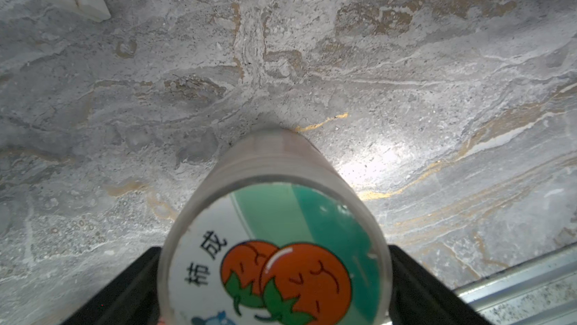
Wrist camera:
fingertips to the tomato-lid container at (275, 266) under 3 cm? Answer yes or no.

Yes

